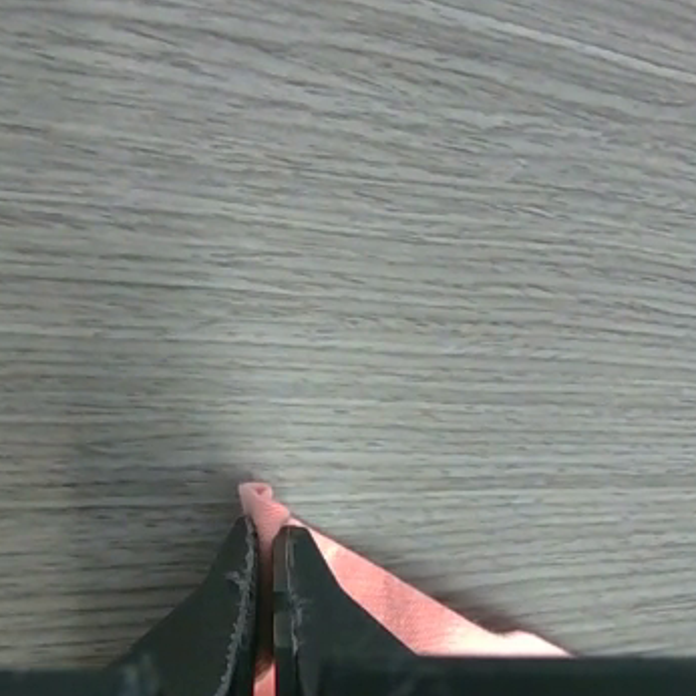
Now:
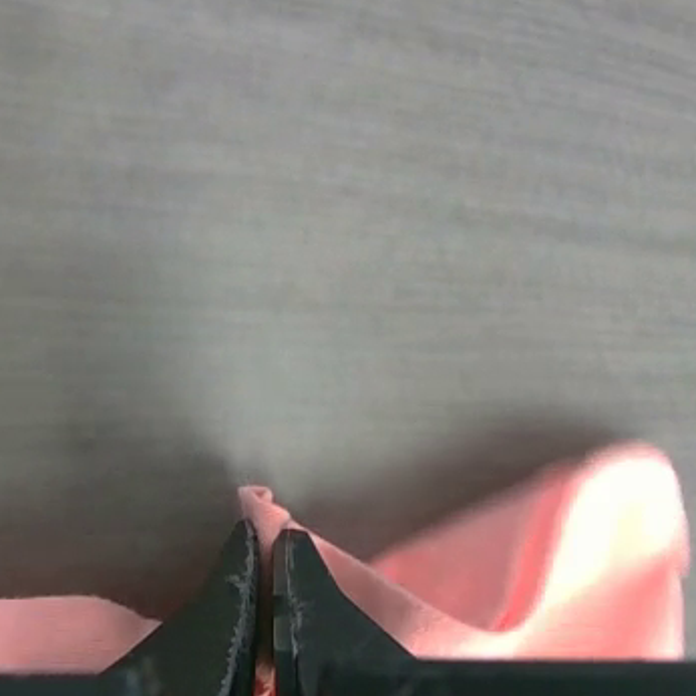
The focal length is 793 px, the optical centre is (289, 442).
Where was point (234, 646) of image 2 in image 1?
on the gripper
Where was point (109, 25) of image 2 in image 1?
[97, 338]
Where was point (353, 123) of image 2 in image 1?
[340, 399]
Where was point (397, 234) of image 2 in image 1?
[387, 498]
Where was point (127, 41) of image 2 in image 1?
[114, 351]
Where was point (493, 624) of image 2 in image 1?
out of view
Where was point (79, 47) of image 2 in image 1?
[67, 362]
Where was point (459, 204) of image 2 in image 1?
[450, 461]
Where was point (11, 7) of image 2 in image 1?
[1, 333]
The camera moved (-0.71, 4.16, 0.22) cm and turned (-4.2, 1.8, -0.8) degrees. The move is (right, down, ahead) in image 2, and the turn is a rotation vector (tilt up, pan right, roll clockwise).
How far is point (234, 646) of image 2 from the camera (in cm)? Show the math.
In image 1: it moves with the camera, so can't triangulate
Estimated depth ≈ 8.9 cm
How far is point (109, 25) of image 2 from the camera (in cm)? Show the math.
In image 1: (97, 338)
Lens distortion: small
Without the rotation = (97, 338) rotated by (4.2, -1.8, 0.8) degrees = (70, 274)
Shift in y = 274 - 25 = 249 px
Pixels from centre = 274 - 442 = -168 px
Depth = (focal length * move down - pixels from centre * move ahead) / shift = (793 * 4.16 - (-168) * 0.22) / 249 = (3298.88 - (-36.96)) / 249 = 3335.84 / 249 = 13.4 cm
